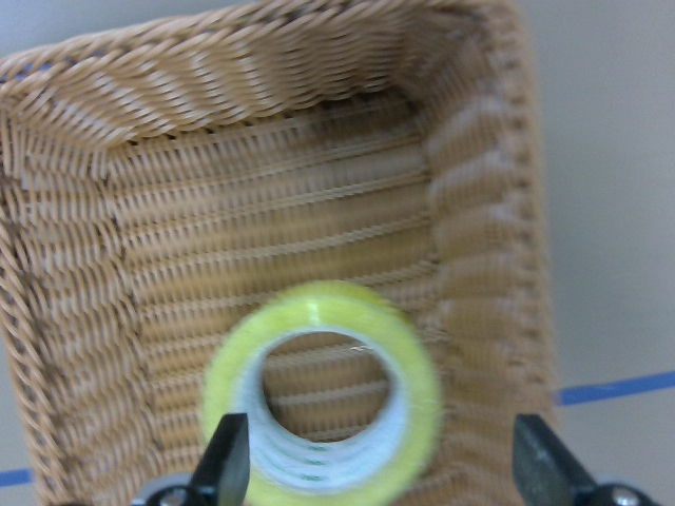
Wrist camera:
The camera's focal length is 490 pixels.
Q1. From where this photo was taken, how far away is pixel <370, 353>? Give it in centimetres. A rough figure will do.
A1. I'd say 30 cm.

Q2. What is the distance between pixel <187, 486> and pixel <389, 465>, measured point to point? Give it in centimetres. A rough figure will do.
A2. Looks like 17 cm.

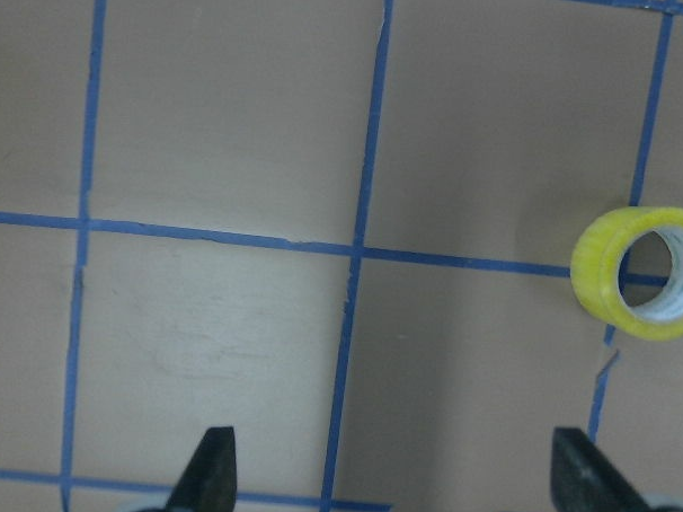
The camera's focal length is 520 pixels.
Q3. From where this photo was taken, how far away is pixel <237, 118>? Give it in centimetres. A rough figure will do.
A3. I'd say 42 cm.

Q4. What is the distance between pixel <237, 118> and pixel <444, 229>, measured point to point? Give it in centimetres. A rough figure will do.
A4. Looks like 19 cm.

